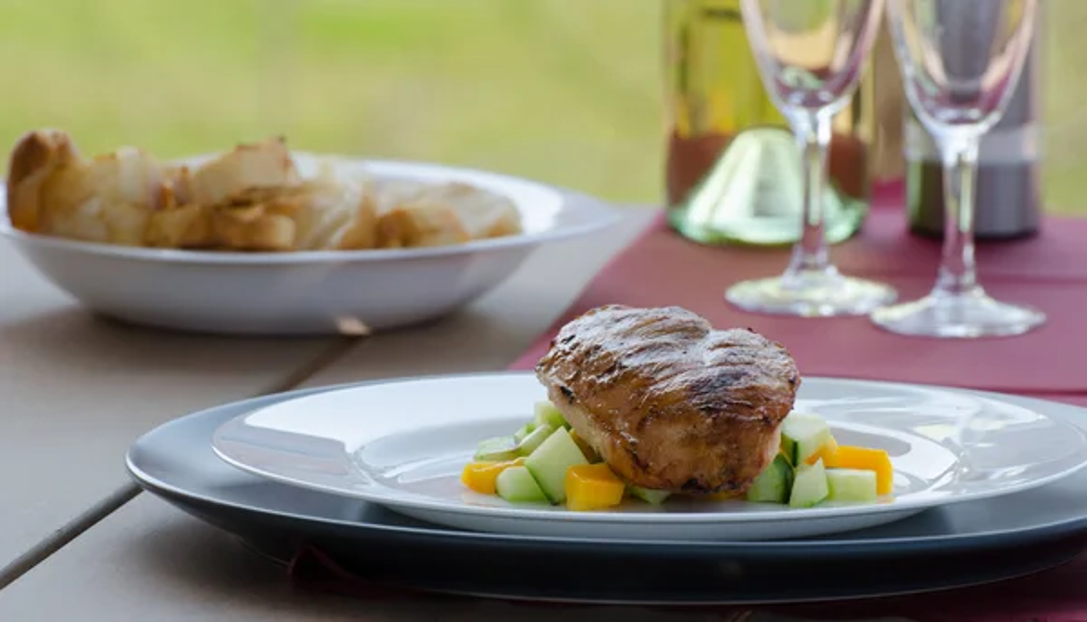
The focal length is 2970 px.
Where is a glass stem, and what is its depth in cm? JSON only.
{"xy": [812, 193], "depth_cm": 127.9}
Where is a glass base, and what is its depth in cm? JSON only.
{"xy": [959, 316], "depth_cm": 118.3}
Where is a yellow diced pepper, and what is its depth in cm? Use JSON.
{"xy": [866, 465], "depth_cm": 80.3}
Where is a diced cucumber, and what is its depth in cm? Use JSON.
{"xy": [555, 463], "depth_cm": 78.8}
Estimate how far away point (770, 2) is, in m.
1.206
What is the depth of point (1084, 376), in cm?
106.5
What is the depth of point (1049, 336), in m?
1.146
